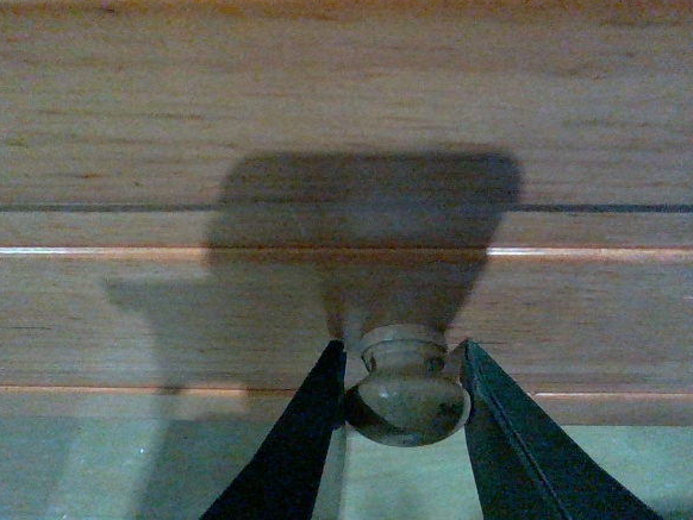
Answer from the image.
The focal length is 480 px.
Question: Locate the small round knob and estimate the distance from the camera (centimeters).
Answer: (406, 398), 8.3 cm

Question: So how far is the tape at pixel (338, 142) from the spot at (166, 192)? (Unit: centimeters)
Answer: I can't spot any tape.

Question: Not the pixel distance, the real one: how far is the spot at (578, 500) from the spot at (236, 499)? (Unit: centimeters)
Answer: Roughly 4.4 cm

